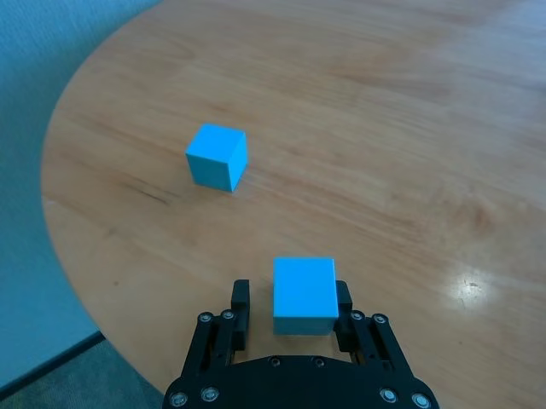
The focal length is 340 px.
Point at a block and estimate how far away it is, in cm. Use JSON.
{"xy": [304, 293], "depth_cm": 15.3}
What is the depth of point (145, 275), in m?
0.196
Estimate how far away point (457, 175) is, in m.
0.239
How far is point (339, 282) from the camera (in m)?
0.174
